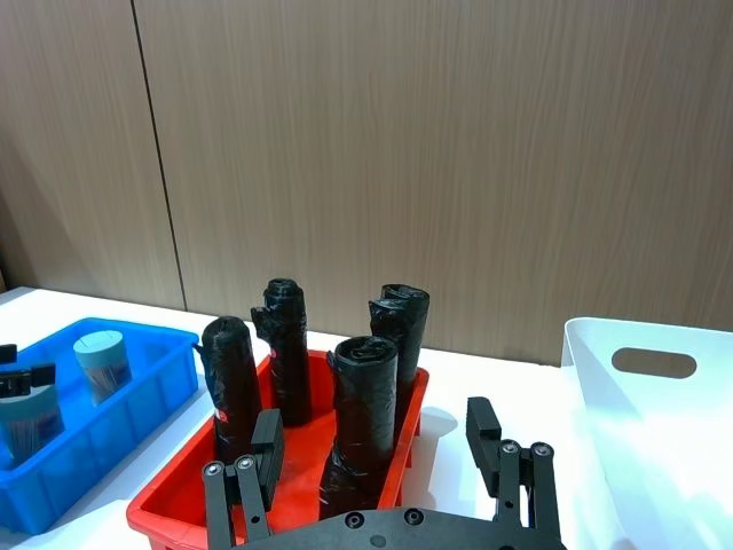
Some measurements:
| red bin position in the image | column 173, row 485 |
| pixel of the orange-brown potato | No orange-brown potato in view. |
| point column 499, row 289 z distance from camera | 59.1 centimeters. |
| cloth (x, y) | Cloth not visible. |
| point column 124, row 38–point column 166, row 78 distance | 8.0 centimeters. |
